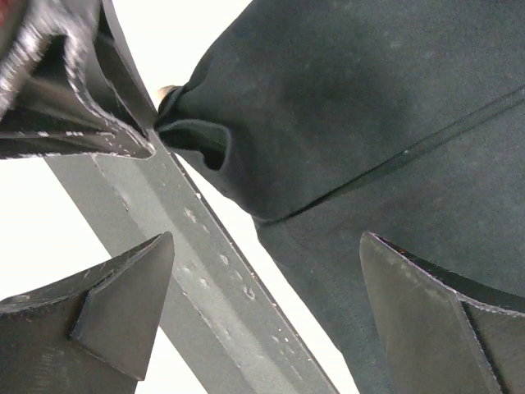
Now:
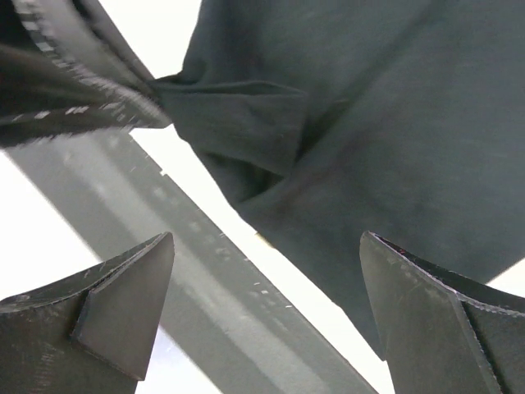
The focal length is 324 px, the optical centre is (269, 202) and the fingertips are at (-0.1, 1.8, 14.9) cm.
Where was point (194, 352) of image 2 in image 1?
[202, 373]
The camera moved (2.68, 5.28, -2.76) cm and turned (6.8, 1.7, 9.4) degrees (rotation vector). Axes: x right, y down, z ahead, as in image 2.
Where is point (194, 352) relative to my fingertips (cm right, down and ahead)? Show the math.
In image 1: (202, 373)
Lens distortion: small
With the camera's turn undone = (202, 373) rotated by (-6.8, -1.7, -9.4) degrees = (221, 437)
Parallax in y = 437 - 352 = 85 px
Pixels from centre = 437 - 202 = 235 px
Depth = (focal length × move down - pixels from centre × move ahead) / parallax = (324 × 5.28 - 235 × (-2.76)) / 85 = (1710.72 - (-648.6)) / 85 = 2359.32 / 85 = 27.8 cm
Right of the camera = (x - centre x) × depth / focal length = (194 - 269) × 27.8 / 324 = -6.4 cm
Down from the camera = (y - centre y) × depth / focal length = (352 - 202) × 27.8 / 324 = 12.9 cm
From the fingertips = (right, down, depth) - fingertips = (-6.4, 12.9, 27.8) - (-0.1, 1.8, 14.9) = (-6.3, 11.1, 12.9) cm
Between the fingers? no
